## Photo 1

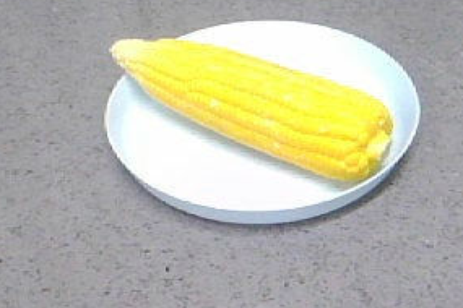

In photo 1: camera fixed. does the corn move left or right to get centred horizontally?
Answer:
left
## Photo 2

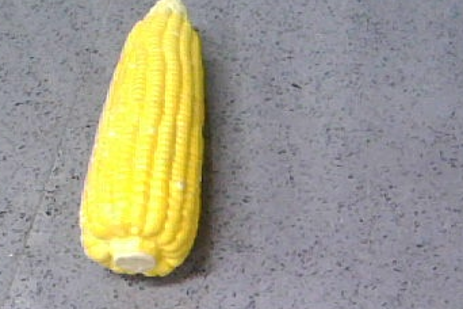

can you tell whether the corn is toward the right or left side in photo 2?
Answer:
left
